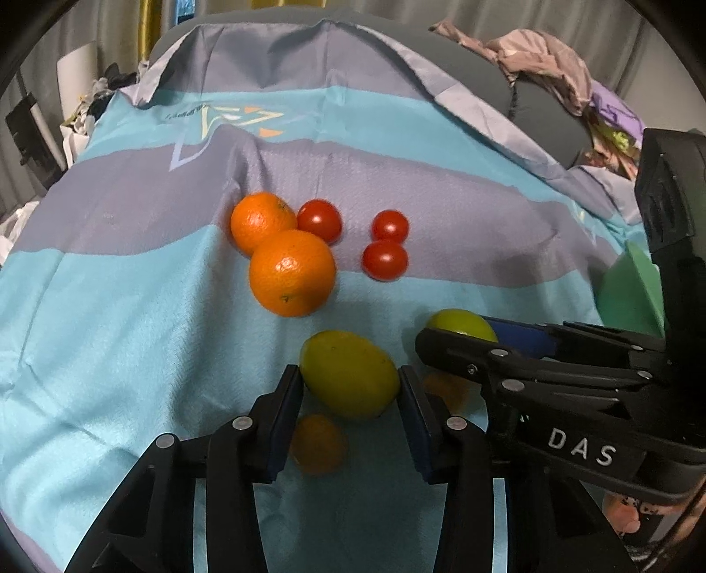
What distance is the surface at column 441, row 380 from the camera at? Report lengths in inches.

~5.1 in

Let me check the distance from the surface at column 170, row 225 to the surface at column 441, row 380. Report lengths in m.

~0.209 m

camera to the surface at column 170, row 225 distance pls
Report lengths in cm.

~16.5 cm

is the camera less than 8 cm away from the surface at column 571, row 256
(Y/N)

N

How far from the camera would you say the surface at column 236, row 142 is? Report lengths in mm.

~183 mm

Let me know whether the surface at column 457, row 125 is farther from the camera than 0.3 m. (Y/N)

Y

